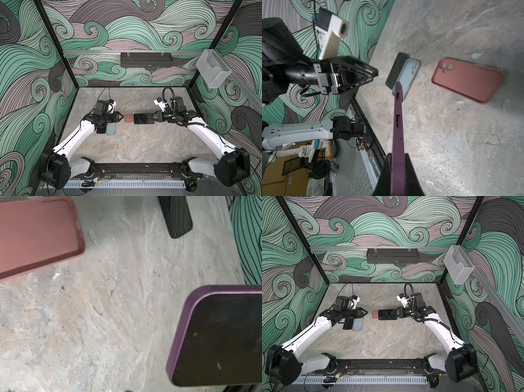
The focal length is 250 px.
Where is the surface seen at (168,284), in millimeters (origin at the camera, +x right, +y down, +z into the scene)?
(58, -17, 466)

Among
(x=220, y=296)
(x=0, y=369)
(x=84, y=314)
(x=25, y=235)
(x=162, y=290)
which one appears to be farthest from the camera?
(x=162, y=290)

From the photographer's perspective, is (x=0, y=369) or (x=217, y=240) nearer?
(x=0, y=369)

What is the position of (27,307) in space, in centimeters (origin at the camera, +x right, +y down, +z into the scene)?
(-11.3, 1.5, 26.0)

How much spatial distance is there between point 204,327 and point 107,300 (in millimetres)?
201

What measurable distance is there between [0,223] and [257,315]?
23.0cm

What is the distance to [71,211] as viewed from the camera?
1.021 ft

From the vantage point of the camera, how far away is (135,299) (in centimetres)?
39.6

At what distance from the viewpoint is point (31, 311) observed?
264mm

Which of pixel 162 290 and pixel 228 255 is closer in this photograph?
pixel 162 290

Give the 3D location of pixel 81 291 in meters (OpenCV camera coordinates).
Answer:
(-0.065, -0.003, 0.318)

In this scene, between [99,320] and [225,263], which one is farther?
[225,263]

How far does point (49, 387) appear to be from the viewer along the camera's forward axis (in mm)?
279

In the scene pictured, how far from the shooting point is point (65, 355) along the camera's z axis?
0.297 metres

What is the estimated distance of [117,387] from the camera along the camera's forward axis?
0.359 metres

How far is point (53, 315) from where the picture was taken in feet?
0.937

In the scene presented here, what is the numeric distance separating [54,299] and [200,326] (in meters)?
0.177

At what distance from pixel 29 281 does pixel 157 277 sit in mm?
234

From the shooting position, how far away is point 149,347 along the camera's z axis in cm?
41.4

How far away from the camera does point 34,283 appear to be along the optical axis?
0.268 m

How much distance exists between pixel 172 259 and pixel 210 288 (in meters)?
0.328

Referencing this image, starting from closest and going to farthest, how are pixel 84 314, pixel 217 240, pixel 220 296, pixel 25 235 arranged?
pixel 220 296
pixel 25 235
pixel 84 314
pixel 217 240

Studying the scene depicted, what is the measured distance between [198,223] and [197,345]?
43.4 centimetres
